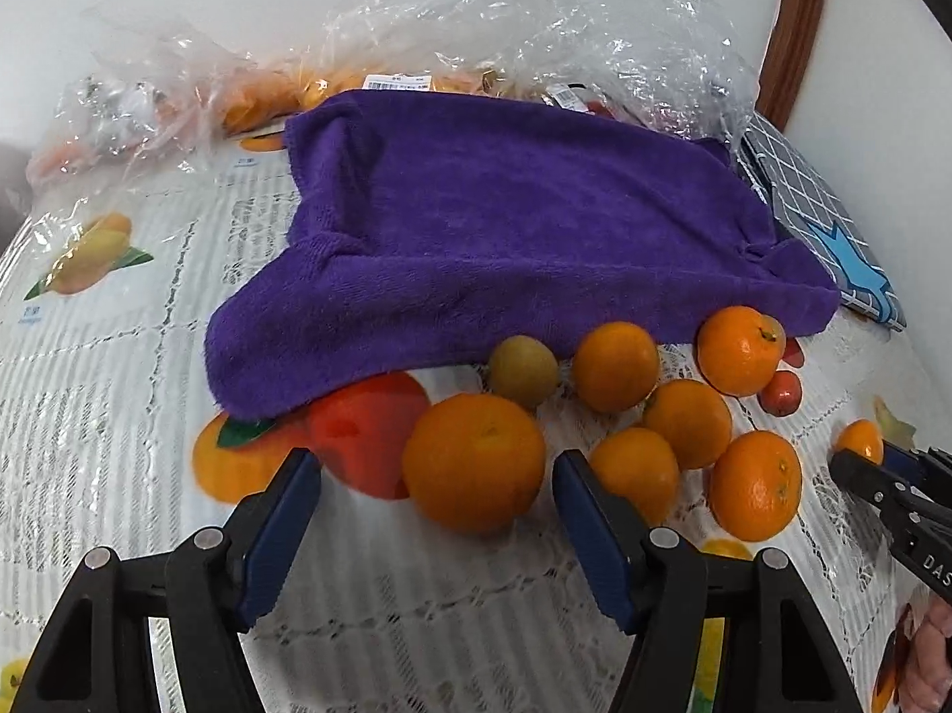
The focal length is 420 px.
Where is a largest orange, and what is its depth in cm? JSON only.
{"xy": [473, 462], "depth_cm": 10.1}
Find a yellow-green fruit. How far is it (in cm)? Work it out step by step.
Pixel: (521, 369)
Edges: (491, 354), (556, 387)
Size in the image = √((556 − 491)² + (387 − 354)²) = 73 px
Real size ≈ 2.5 cm
Depth = focal length × real size / size in the image = 420 × 2.5 / 73 = 14.4 cm
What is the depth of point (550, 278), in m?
0.138
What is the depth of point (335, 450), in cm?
12.5
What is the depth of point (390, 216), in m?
0.206
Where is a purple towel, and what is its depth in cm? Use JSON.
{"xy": [512, 232], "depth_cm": 20.7}
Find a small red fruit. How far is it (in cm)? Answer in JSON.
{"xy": [782, 392], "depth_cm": 14.7}
